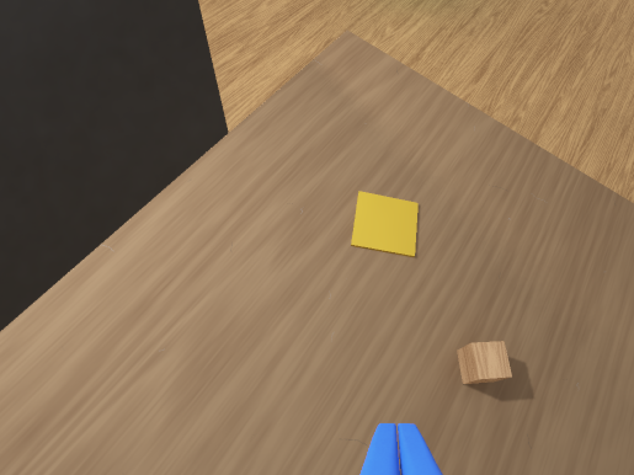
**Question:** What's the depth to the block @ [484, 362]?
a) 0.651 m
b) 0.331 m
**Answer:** b)

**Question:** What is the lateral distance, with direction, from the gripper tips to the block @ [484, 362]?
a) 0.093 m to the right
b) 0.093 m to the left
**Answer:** a)

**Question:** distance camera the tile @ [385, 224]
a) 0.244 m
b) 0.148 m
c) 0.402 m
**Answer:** c)

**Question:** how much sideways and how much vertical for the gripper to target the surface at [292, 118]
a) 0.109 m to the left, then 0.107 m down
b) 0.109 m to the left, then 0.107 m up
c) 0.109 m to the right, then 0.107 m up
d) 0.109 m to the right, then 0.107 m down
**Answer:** b)

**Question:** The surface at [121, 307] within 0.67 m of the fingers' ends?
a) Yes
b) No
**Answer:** a)

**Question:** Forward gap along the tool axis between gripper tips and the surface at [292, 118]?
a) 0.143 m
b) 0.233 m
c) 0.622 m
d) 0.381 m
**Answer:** d)

